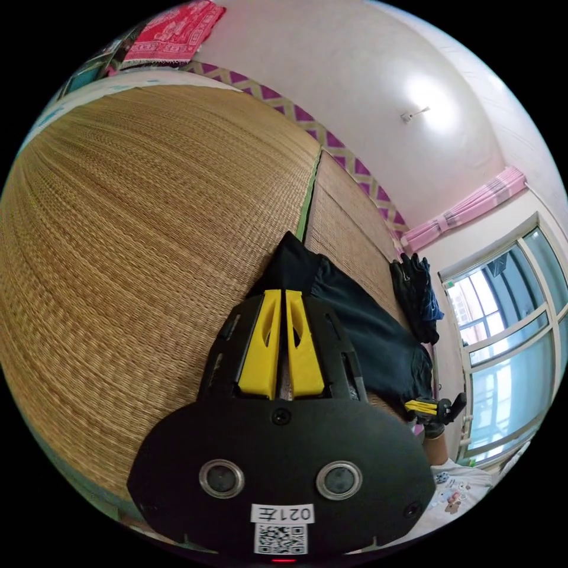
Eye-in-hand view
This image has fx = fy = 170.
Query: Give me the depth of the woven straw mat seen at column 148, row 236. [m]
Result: 0.154 m
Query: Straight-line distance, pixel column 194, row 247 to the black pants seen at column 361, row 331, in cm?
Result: 37.5 cm
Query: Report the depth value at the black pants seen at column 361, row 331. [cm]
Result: 36.5 cm
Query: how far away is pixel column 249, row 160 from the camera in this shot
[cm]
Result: 35.0 cm
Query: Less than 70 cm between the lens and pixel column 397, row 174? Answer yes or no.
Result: no
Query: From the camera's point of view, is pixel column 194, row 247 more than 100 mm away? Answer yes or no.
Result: yes
